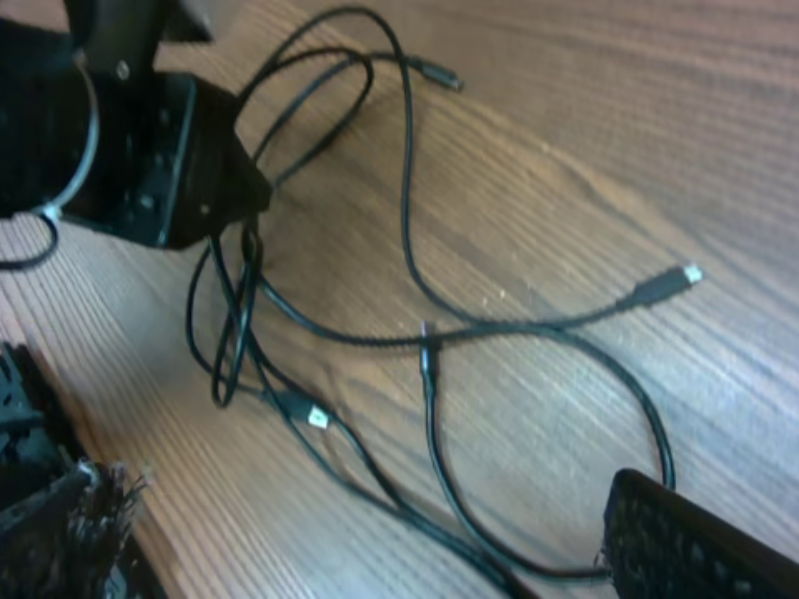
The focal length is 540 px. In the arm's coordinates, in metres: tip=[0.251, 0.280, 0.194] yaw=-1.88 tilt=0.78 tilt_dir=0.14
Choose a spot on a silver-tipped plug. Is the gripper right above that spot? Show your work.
Silver-tipped plug: pixel (683, 273)
Spot straight below the gripper: (530, 459)
Error right in the image: about 0.080 m
Error up in the image: about 0.089 m
Image right, in the arm's axes = (cos(yaw), sin(yaw)) = (cos(-1.88), sin(-1.88)) = (-0.304, -0.953)
Image up, in the arm's axes = (-sin(yaw), cos(yaw)) = (0.953, -0.304)
Move = error right * image right + error up * image up = 0.080 * (-0.304, -0.953) + 0.089 * (0.953, -0.304) = (0.060, -0.103) m
Target = tip + move = (0.251, 0.280) + (0.060, -0.103) = (0.311, 0.177) m
Length of the move = sqrt(0.060^2 + (-0.103)^2) = 0.119 m
Lined up (within 0.02 m)? 0.119 >= 0.02, so no
